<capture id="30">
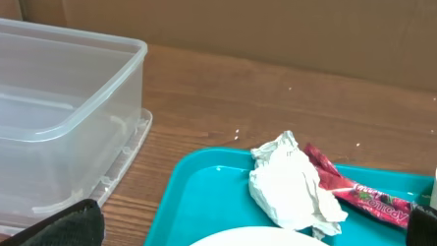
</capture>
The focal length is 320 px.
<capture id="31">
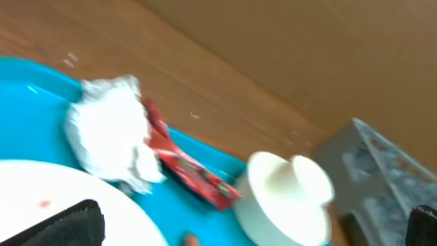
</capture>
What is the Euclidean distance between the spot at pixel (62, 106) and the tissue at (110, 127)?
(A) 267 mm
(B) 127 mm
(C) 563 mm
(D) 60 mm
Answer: D
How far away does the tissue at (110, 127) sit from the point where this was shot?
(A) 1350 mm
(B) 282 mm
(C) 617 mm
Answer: B
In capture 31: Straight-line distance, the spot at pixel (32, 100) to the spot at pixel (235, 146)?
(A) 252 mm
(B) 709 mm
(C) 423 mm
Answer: A
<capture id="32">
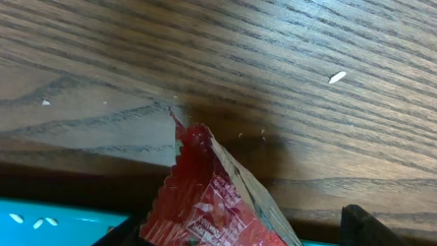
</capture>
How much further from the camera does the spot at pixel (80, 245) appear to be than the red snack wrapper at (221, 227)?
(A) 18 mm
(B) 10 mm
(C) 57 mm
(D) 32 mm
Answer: C
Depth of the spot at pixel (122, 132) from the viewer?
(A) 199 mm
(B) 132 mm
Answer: B
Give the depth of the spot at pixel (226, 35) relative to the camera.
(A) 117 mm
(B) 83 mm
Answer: A
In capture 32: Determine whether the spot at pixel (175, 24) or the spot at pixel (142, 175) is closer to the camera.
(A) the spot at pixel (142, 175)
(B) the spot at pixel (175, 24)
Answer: B
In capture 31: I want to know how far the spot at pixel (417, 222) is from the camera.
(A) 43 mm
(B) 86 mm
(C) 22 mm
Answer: B
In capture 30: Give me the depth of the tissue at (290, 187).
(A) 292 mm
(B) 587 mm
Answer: A
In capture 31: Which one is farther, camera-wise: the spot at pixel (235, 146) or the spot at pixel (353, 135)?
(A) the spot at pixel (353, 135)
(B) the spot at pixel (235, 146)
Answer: A
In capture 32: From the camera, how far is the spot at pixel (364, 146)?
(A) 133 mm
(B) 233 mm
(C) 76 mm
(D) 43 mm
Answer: A
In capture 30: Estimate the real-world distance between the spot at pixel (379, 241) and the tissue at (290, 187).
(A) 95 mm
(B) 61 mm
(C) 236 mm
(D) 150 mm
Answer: A
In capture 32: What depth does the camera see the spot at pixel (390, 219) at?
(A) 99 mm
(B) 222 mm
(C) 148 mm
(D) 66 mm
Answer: C
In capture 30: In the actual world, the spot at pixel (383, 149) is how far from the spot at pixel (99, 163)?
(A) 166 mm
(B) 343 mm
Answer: B
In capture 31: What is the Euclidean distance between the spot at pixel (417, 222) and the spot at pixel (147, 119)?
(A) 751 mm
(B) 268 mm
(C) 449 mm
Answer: B
